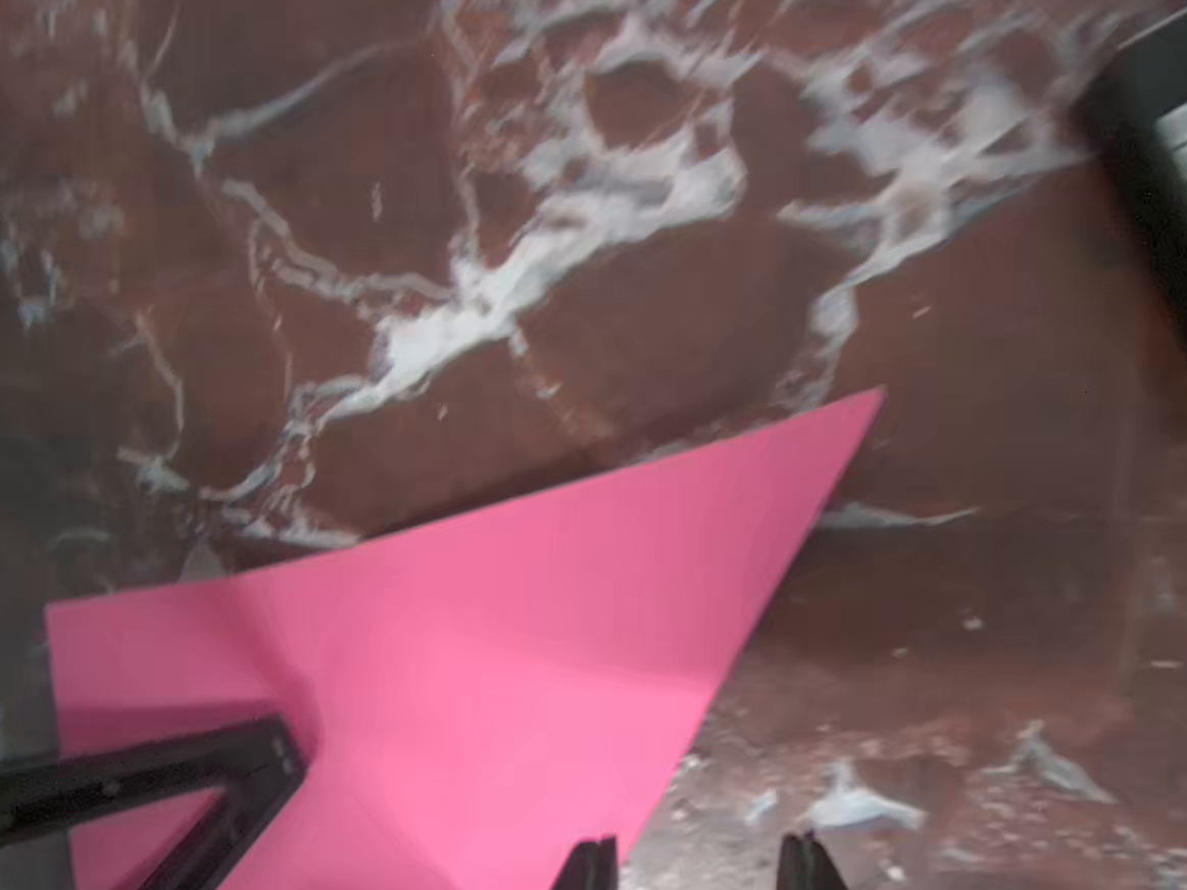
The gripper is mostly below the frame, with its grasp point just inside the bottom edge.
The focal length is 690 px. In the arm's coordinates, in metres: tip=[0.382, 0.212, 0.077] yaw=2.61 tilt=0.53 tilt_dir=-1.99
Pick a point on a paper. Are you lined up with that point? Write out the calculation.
Paper: pixel (496, 659)
Where the gripper would land: (714, 737)
Gap right in the image ≈ -0.051 m
Gap up in the image ≈ 0.016 m
Image right, in the arm's axes = (cos(yaw), sin(yaw)) = (cos(2.61), sin(2.61)) = (-0.862, 0.507)
Image up, in the arm's axes = (-sin(yaw), cos(yaw)) = (-0.507, -0.862)
Move = gap right · image right + gap up · image up = -0.051 · (-0.862, 0.507) + 0.016 · (-0.507, -0.862) = (0.036, -0.040) m
Goal = tip + move = (0.382, 0.212) + (0.036, -0.040) = (0.418, 0.172) m
Length of the move = √(0.036² + (-0.040)²) = 0.054 m
Lined up (within 0.02 m)? 0.054 ≥ 0.02, so no
